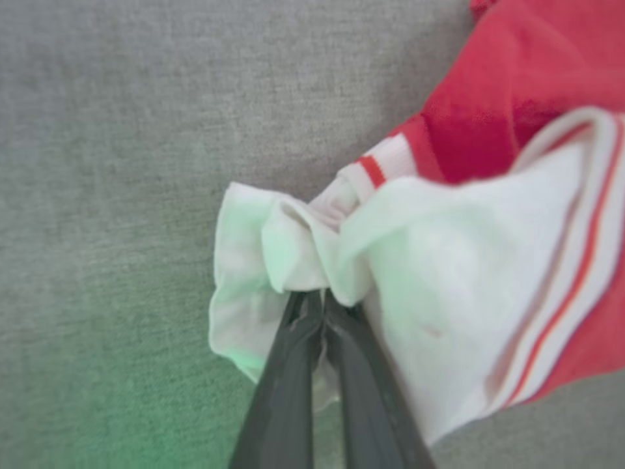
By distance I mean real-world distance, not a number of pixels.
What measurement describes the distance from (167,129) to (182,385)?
70mm

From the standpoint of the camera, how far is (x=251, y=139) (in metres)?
0.091

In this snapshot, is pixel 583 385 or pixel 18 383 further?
pixel 583 385

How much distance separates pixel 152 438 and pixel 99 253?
0.170 feet

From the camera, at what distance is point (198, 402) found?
89 millimetres

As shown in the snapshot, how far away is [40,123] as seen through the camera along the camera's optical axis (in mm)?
84

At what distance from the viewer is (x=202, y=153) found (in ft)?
0.293

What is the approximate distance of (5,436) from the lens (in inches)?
3.23

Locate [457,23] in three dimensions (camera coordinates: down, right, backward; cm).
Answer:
(-7.1, 4.9, -10.2)

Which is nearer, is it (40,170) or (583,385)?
(40,170)

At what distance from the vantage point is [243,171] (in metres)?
0.091

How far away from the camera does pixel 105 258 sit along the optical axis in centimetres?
8.5

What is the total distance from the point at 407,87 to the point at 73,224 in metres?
0.104

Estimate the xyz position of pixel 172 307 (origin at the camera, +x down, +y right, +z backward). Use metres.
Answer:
(0.020, -0.038, -0.088)

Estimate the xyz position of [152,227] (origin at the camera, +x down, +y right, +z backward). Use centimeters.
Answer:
(-0.2, -4.3, -8.7)

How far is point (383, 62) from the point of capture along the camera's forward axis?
98 mm

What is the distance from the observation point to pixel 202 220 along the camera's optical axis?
89mm

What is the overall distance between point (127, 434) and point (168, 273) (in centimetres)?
4.4

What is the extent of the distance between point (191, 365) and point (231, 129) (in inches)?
2.60

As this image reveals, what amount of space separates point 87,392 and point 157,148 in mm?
68
